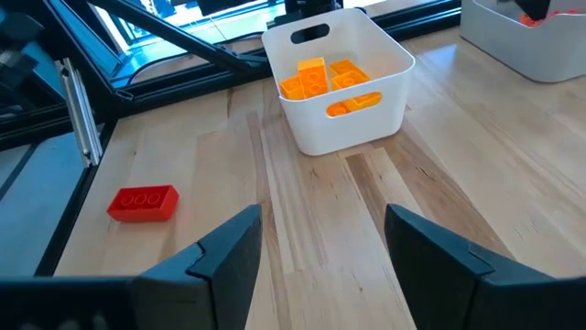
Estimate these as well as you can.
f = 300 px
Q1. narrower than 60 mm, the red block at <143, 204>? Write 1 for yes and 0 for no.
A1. 1

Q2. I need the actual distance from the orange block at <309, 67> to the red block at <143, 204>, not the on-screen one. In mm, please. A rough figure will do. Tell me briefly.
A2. Estimated: 238 mm.

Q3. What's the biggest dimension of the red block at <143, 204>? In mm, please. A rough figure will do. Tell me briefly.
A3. 69 mm, roughly.

